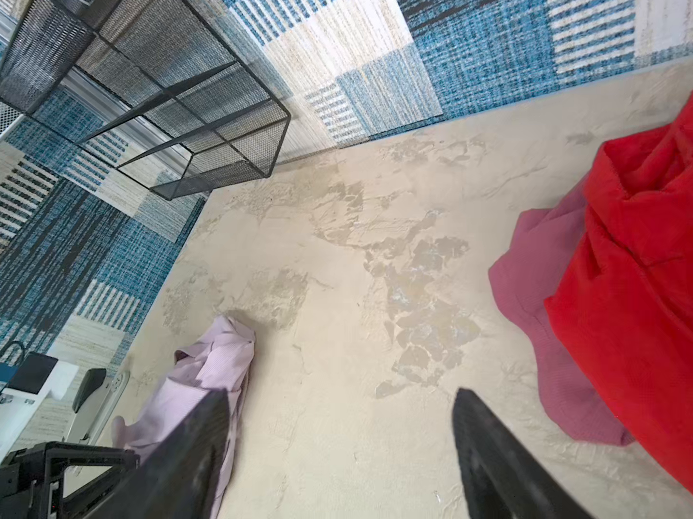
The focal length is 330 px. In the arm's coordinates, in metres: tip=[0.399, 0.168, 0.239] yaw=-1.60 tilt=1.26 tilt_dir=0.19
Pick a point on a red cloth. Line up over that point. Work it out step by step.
Red cloth: pixel (679, 304)
Spot straight below the gripper: (510, 482)
Offset right in the picture ≈ 0.121 m
Offset up in the picture ≈ 0.058 m
Picture right, in the arm's axes = (cos(yaw), sin(yaw)) = (cos(-1.60), sin(-1.60)) = (-0.029, -1.000)
Picture up, in the arm's axes = (-sin(yaw), cos(yaw)) = (1.000, -0.029)
Move = offset right · picture right + offset up · picture up = 0.121 · (-0.029, -1.000) + 0.058 · (1.000, -0.029) = (0.054, -0.123) m
Target = tip + move = (0.399, 0.168) + (0.054, -0.123) = (0.453, 0.045) m
Length of the move = √(0.054² + (-0.123)²) = 0.134 m
Lined up before the move (within 0.02 m)? 0.134 ≥ 0.02, so no
